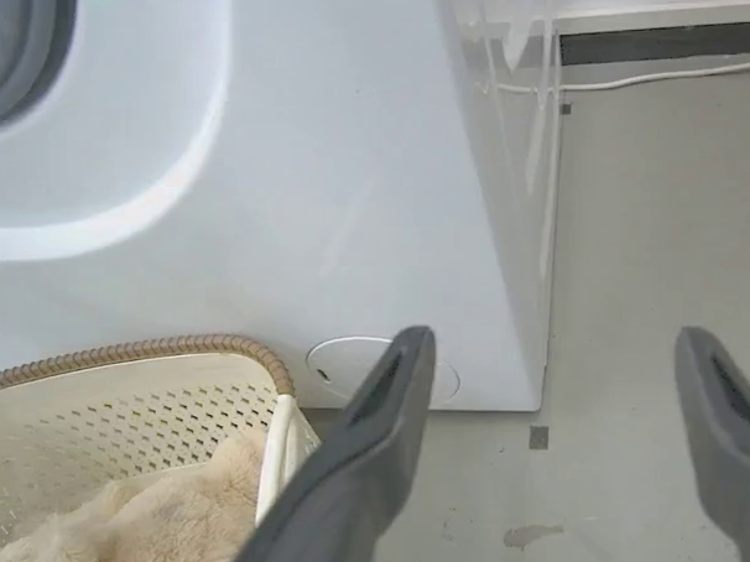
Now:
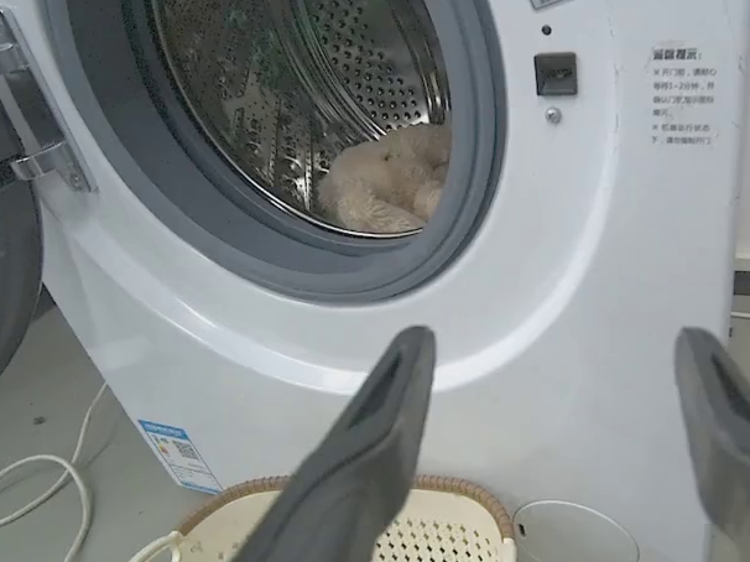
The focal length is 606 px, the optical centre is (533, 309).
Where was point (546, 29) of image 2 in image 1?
out of view
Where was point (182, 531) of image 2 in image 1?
out of view
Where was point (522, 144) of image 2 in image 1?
out of view
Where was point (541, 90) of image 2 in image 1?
out of view
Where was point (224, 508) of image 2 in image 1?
out of view
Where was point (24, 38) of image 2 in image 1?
out of view
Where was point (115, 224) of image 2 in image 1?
out of view
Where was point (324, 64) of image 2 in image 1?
out of view
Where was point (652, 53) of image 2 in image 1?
out of view
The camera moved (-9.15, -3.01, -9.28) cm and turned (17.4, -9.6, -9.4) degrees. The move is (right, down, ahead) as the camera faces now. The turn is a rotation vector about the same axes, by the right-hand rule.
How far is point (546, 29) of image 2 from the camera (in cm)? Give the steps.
Same point in image 1: out of view, so can't triangulate
Depth by eye ≈ 31.1 cm
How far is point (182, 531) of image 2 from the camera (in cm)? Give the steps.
Same point in image 1: out of view, so can't triangulate
Depth by eye ≈ 51.4 cm
